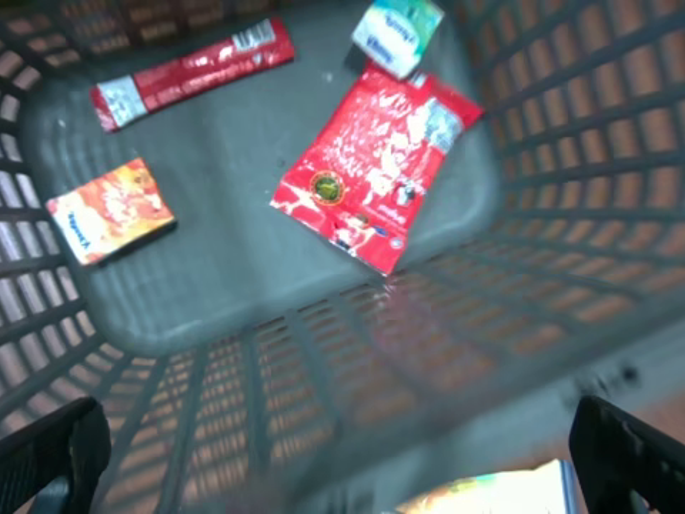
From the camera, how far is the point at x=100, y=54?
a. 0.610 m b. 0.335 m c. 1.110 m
b
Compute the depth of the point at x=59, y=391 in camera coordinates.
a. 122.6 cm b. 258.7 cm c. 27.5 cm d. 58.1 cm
c
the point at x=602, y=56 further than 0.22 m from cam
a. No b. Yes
b
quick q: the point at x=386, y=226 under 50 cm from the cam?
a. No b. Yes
b
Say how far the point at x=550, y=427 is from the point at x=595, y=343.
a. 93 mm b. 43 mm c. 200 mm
b
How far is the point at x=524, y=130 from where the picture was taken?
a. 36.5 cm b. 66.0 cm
a
